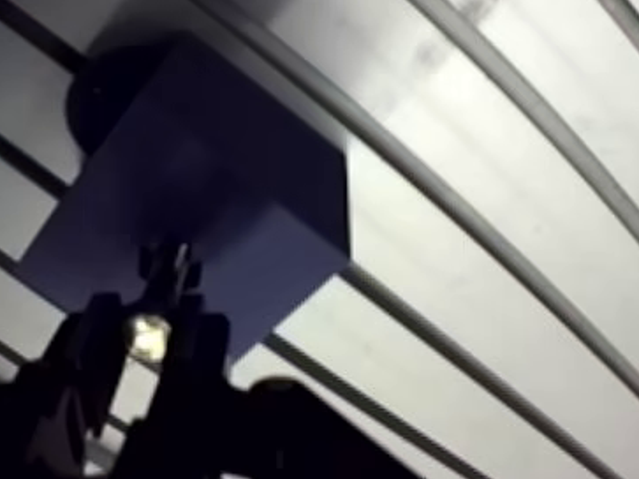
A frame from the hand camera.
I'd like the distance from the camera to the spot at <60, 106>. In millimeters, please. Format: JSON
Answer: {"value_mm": 241}
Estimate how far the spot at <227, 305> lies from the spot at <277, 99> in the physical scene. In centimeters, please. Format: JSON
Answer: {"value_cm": 8.0}
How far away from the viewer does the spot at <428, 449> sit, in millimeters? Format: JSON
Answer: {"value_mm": 338}
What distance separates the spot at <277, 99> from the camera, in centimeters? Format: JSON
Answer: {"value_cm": 23.7}
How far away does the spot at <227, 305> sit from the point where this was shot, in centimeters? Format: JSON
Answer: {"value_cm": 19.9}
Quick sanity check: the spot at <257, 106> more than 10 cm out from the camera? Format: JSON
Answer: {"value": true}
